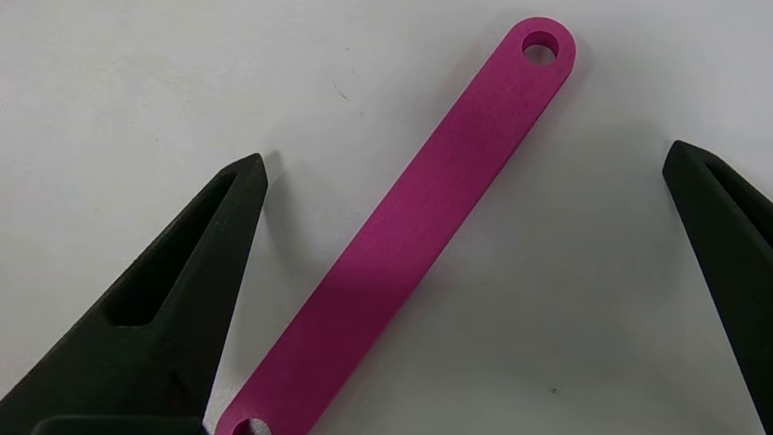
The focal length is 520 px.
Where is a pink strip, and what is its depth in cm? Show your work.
Location: (283, 397)
Edge pixels: (365, 223), (427, 270)
Apparent size = √((427 − 365)² + (270 − 223)²) = 78 px
Physical size ≈ 1.7 cm
Depth = focal length × physical size ÷ apparent size = 520 × 1.7 ÷ 78 = 11.3 cm
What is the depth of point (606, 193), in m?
0.123
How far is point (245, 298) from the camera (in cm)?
12.3
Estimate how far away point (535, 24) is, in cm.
12.5
